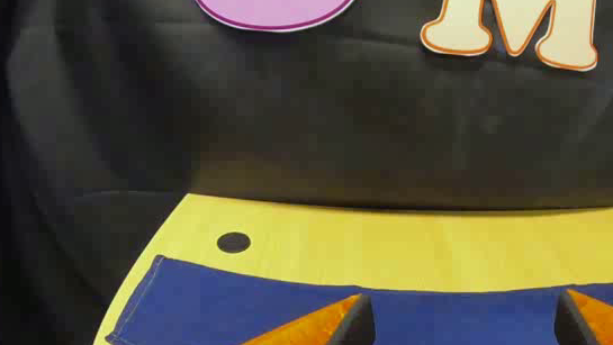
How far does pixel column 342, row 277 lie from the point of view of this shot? ~52cm.
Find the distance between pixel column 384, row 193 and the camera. ~57cm.
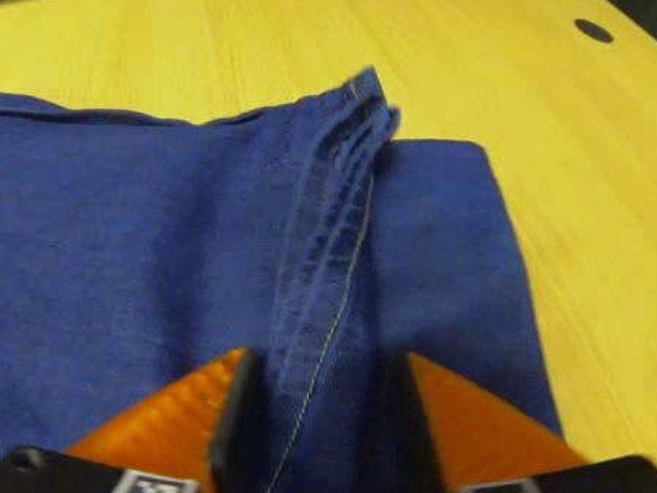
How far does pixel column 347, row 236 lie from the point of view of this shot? ~20cm.
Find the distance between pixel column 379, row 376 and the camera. ~17cm.
